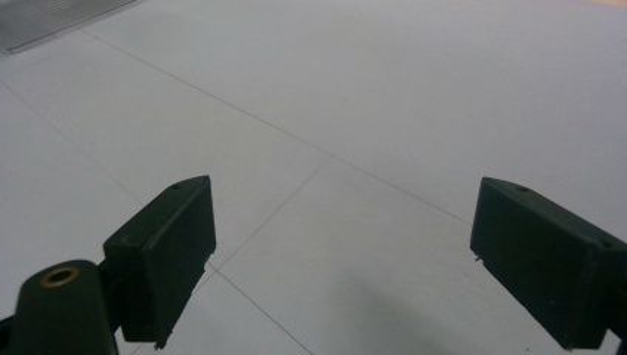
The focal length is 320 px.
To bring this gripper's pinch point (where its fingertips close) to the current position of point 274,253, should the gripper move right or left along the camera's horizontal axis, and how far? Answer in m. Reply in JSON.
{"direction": "left", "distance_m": 0.028}

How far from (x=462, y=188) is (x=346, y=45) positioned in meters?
0.173

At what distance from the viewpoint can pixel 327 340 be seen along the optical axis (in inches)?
5.10

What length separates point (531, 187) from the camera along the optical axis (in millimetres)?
174

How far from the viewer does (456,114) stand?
215 mm

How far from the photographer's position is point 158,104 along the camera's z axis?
9.70 inches

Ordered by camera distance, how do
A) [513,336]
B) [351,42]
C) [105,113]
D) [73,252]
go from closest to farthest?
[513,336]
[73,252]
[105,113]
[351,42]

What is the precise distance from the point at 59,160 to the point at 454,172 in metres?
0.251

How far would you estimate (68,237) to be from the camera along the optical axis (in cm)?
17.1

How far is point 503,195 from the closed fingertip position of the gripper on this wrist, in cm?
5.0

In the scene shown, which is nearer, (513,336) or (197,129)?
(513,336)

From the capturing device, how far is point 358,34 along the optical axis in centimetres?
29.6

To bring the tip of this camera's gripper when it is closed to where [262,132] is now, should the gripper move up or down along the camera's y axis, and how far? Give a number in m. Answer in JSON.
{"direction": "up", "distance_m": 0.037}

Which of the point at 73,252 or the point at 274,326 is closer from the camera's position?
the point at 274,326

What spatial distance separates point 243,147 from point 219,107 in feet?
0.166

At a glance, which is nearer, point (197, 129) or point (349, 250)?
point (349, 250)

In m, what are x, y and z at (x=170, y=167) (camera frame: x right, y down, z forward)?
(-0.089, -0.006, 0.201)

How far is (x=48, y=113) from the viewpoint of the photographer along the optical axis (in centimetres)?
24.8

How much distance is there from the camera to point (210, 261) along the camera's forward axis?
15.6cm

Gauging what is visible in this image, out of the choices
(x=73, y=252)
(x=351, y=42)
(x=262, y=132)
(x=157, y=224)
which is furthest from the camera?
(x=351, y=42)

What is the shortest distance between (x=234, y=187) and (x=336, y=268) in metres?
0.077

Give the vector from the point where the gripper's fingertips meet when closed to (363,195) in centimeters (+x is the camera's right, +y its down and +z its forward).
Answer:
(1.9, 0.4, 6.4)

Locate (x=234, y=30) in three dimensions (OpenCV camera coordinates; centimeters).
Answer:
(-7.9, -14.8, 32.2)

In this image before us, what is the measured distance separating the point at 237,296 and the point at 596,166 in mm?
206

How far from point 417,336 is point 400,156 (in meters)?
0.101

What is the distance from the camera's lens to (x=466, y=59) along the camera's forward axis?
257mm

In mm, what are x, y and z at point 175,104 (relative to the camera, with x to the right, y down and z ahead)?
(-105, -55, 244)
